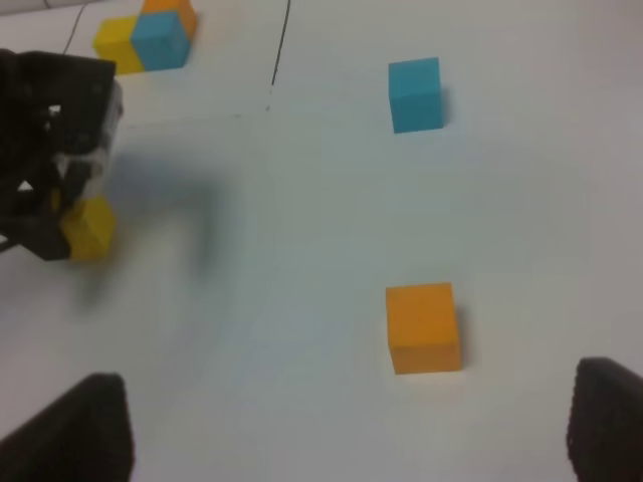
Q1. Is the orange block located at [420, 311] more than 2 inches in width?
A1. no

